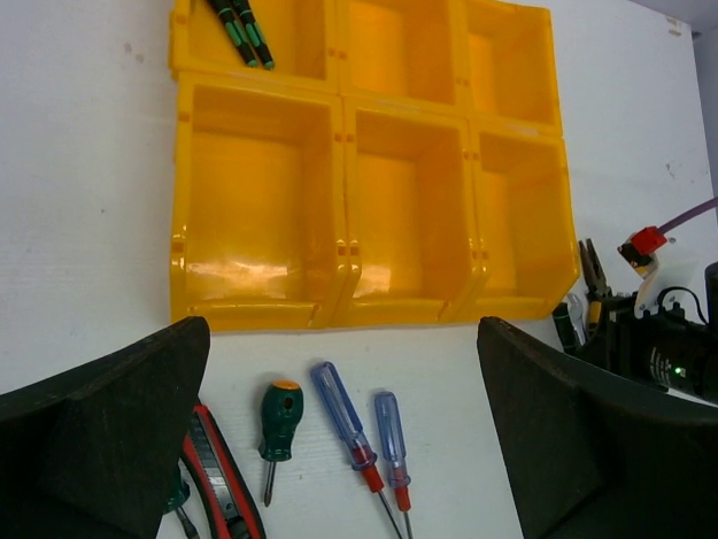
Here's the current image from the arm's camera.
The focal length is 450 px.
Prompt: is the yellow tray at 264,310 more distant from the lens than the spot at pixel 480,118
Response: No

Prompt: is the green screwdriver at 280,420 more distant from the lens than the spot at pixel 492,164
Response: No

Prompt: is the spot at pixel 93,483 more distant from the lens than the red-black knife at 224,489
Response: No

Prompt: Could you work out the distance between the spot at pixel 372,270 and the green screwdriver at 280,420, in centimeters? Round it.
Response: 16 cm

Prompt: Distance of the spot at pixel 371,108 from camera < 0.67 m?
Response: Yes

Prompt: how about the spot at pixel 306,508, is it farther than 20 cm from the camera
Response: Yes

